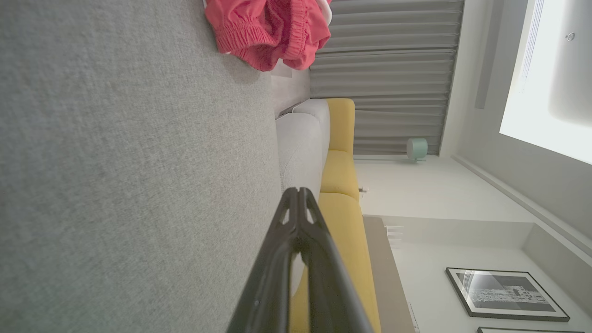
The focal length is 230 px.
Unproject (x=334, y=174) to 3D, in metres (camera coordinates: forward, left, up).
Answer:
(2.140, -0.360, 0.023)

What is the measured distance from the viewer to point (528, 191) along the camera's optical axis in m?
2.188

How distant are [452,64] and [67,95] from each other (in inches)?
163.40

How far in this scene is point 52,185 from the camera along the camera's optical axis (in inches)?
3.48

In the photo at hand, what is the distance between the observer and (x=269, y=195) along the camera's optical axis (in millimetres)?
343

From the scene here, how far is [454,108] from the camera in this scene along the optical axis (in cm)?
323.0

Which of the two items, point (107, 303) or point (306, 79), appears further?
point (306, 79)

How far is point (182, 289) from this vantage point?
160mm

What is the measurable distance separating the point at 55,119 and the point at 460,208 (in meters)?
2.655

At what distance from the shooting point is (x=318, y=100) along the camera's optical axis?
8.858ft

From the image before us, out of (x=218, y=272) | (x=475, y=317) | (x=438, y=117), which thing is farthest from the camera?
(x=438, y=117)

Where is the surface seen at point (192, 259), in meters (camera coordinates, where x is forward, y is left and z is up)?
(0.169, 0.078, -0.063)

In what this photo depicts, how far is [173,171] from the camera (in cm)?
15.0

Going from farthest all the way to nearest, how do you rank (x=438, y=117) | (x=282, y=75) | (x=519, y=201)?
(x=438, y=117)
(x=519, y=201)
(x=282, y=75)

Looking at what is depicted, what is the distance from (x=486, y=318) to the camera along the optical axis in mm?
1390

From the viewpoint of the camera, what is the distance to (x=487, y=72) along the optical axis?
282.4cm

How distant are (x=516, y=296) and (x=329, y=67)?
338.8cm

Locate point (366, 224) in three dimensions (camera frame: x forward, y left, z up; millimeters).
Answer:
(1943, -603, -414)

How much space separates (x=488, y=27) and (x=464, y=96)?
878mm

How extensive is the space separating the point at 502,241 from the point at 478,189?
0.717 meters

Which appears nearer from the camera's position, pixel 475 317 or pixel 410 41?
pixel 475 317

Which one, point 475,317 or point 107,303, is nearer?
point 107,303

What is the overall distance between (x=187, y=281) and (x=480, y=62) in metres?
4.133
